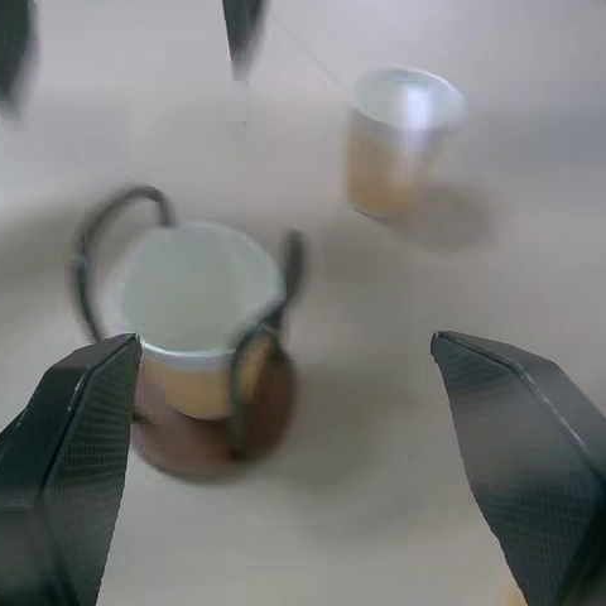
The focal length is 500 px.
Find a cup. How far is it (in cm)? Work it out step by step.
Position in the image: (404, 112)
Opposite edges: (350, 119), (432, 161)
Apparent size = √((432 − 350)² + (161 − 119)²) = 92 px
Physical size ≈ 6.2 cm
Distance = focal length × physical size / apparent size = 500 × 6.2 / 92 = 33.7 cm
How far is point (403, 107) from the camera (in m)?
0.34
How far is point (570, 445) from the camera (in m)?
0.06
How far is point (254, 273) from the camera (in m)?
0.23
